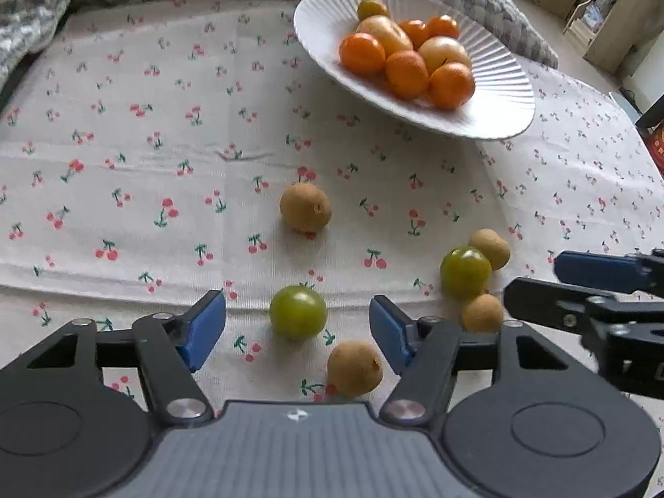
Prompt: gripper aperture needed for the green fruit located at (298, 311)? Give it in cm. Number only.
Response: 3

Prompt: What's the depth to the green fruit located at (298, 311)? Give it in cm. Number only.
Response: 17

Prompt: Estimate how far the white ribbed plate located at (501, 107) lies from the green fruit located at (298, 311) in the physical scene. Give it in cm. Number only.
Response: 23

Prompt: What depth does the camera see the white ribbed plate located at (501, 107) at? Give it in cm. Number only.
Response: 26

